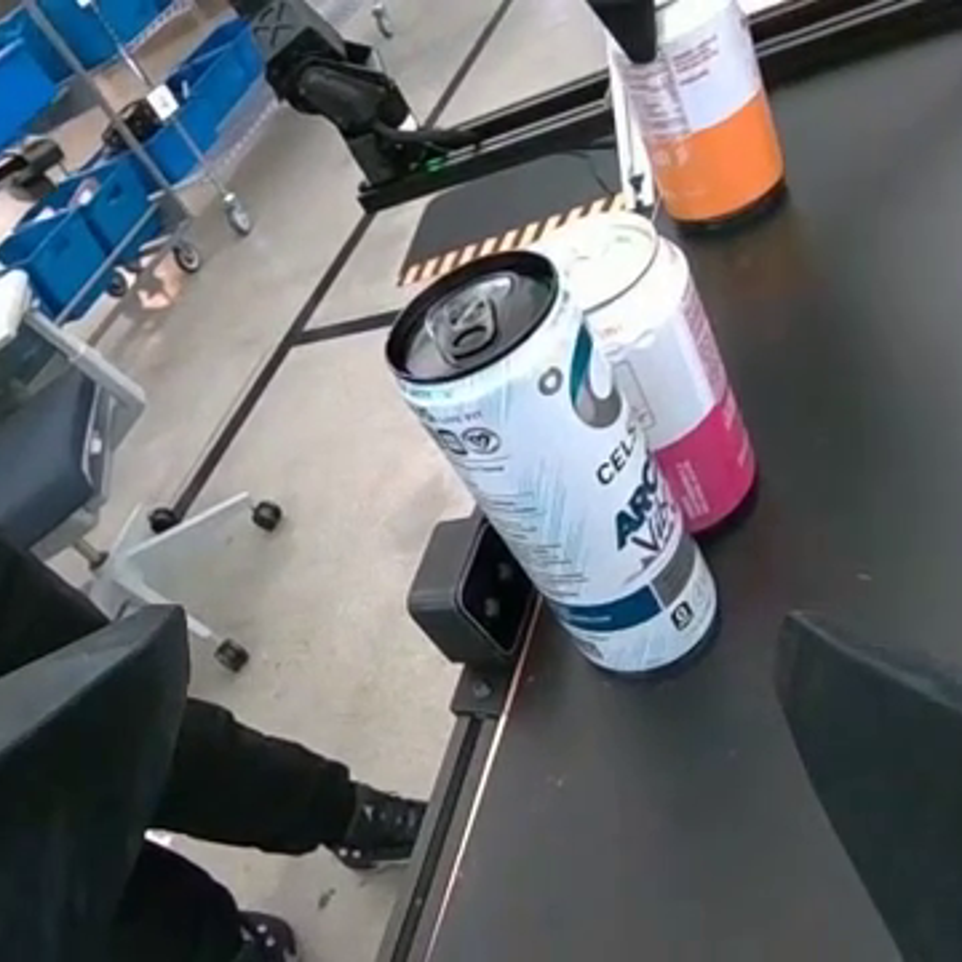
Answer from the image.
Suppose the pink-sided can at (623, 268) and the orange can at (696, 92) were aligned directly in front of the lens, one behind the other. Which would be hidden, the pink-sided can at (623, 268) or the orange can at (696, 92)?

The orange can

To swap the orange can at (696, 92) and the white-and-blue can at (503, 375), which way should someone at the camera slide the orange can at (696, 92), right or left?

Left

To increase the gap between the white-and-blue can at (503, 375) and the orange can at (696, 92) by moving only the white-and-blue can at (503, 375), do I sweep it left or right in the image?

Left

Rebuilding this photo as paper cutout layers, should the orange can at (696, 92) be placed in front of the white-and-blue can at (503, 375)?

No

